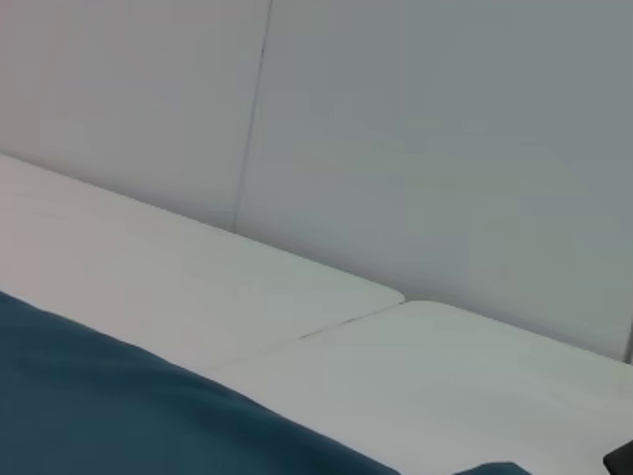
From the table at (459, 365), how far is the point at (619, 250)? Use cm.
Answer:
about 17.4 cm
Tell me the distance between the camera and the table at (459, 365). Use cm.
Answer:
about 75.9 cm
How far does the point at (136, 171) lie from the point of view of this shot? Use cm.
Answer:
about 106.5 cm
Check whether the distance from the camera to the point at (268, 410) is below 100 cm. True or false?
Answer:
true
The point at (4, 231) — depth? Use cm.
Answer:
about 87.4 cm
How far away does the point at (535, 64) sit from the point where this was shot? Use cm.
Answer:
about 84.5 cm
